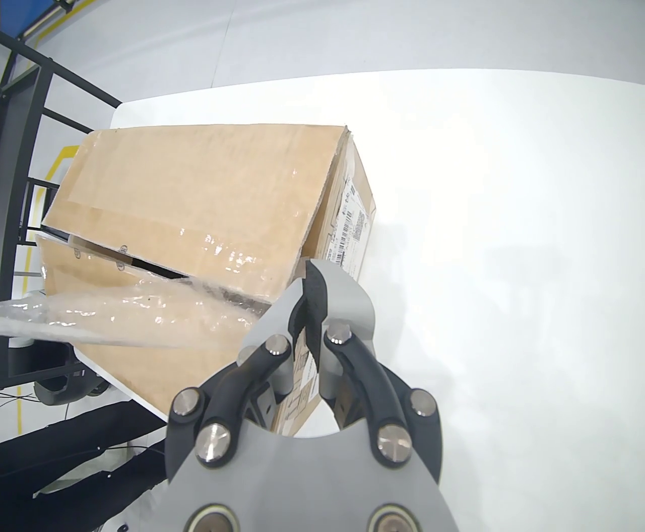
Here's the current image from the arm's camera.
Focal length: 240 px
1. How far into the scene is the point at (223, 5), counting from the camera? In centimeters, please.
124.5 centimetres.
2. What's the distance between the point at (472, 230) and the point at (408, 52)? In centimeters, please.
104.9 centimetres.
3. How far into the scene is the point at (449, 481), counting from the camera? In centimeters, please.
25.3 centimetres.
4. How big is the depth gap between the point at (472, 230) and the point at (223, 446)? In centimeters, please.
20.7 centimetres.
